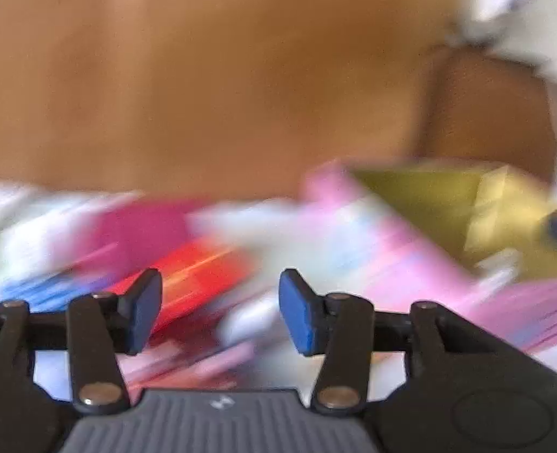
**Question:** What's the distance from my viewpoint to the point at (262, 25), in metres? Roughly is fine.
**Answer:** Roughly 0.42 metres

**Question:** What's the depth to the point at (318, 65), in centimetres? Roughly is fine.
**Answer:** Roughly 46 centimetres

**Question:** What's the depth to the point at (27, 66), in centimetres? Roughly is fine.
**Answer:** Roughly 38 centimetres

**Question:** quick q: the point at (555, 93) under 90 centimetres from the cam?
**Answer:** Yes

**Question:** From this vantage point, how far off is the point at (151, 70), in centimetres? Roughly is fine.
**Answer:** Roughly 42 centimetres

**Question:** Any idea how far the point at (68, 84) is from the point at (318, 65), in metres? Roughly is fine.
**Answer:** Roughly 0.30 metres

